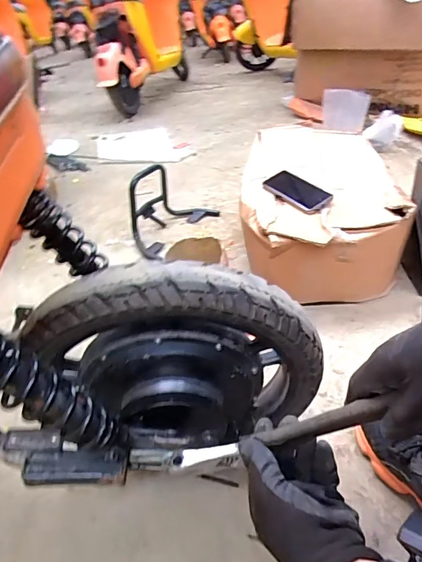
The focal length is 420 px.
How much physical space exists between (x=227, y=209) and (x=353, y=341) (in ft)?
2.36

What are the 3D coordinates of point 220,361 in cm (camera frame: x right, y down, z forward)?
(1.1, 9.0, 47.1)

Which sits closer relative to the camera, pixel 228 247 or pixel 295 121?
pixel 228 247

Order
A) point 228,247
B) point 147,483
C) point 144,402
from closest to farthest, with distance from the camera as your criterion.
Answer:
1. point 144,402
2. point 147,483
3. point 228,247

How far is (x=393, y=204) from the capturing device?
0.91 metres

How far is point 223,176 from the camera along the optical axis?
1687mm

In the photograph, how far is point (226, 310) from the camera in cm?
41.2

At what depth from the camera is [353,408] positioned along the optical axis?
33.7 cm

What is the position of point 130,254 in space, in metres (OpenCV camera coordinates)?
(-0.243, -0.079, 1.258)

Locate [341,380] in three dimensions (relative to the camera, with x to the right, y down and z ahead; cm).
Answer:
(23.5, 17.9, 75.3)

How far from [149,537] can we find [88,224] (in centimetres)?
108.6

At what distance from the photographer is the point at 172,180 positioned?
1685 mm

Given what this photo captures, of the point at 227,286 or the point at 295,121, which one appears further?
the point at 295,121

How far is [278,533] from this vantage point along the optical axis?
32.2cm

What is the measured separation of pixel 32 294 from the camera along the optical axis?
3.485ft

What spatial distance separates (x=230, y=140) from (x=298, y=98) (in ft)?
1.95

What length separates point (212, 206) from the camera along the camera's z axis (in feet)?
4.77

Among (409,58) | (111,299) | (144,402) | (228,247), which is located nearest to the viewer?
(111,299)

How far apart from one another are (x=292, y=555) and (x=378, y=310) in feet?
2.23

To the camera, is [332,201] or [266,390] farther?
[332,201]

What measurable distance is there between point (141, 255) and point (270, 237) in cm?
45.8

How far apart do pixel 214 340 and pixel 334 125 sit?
1.67 meters

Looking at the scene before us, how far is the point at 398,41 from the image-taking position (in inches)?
71.47
